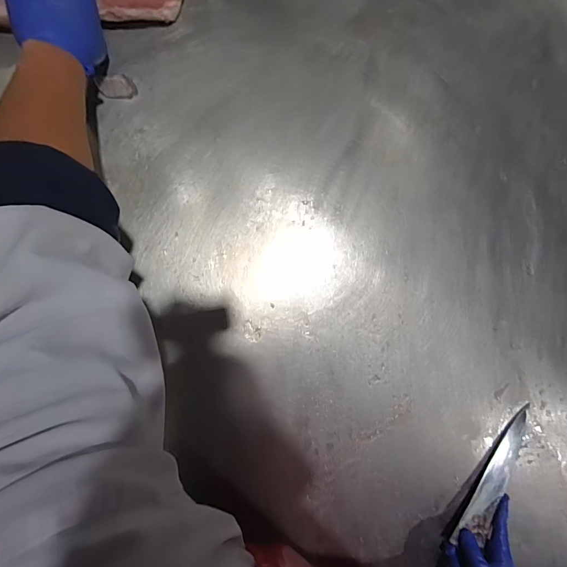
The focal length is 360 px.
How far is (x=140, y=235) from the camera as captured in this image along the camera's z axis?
48.4 cm

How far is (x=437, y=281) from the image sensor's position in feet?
1.777

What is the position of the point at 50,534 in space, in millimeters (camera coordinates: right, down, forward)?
(-97, 104, 143)

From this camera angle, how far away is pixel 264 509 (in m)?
0.500

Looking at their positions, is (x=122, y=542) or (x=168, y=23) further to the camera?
(x=168, y=23)

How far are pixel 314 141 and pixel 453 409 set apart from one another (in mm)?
454

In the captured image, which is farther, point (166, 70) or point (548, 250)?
point (548, 250)

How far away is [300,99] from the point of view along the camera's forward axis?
513 mm

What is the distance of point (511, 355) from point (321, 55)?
20.65 inches

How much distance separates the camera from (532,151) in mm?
570

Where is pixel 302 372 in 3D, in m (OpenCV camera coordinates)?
(0.027, 0.131, 0.514)

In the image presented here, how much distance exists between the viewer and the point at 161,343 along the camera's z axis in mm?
493

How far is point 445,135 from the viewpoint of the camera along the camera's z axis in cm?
54.9

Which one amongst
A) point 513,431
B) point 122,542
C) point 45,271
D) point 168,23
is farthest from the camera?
point 513,431

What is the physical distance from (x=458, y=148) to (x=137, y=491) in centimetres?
58.9

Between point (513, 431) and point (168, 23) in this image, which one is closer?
point (168, 23)

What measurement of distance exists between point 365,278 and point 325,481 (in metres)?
0.307

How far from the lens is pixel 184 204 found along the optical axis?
49.7 centimetres

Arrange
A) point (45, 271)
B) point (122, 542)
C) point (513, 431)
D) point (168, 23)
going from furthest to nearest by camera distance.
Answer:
point (513, 431) → point (168, 23) → point (45, 271) → point (122, 542)

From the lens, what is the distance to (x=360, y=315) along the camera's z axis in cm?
52.6

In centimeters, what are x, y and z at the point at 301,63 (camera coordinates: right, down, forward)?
(2.5, -29.8, 51.3)

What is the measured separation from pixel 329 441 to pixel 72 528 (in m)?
0.416

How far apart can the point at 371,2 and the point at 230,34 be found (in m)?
0.209
